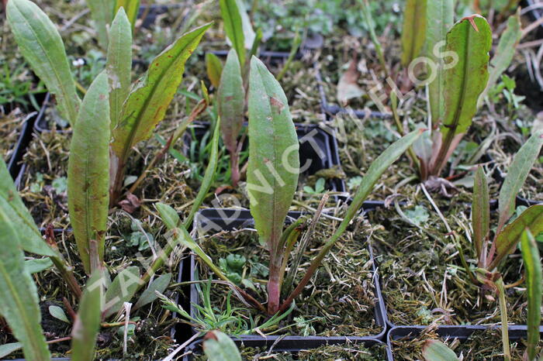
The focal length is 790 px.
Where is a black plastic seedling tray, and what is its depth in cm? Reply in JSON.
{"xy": [243, 221], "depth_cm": 40.2}
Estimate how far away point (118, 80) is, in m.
0.38
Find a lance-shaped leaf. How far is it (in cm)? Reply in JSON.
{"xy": [91, 172], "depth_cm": 32.1}
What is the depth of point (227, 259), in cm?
38.3
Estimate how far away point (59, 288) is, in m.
0.36
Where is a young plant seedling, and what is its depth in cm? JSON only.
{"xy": [281, 189], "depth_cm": 33.8}
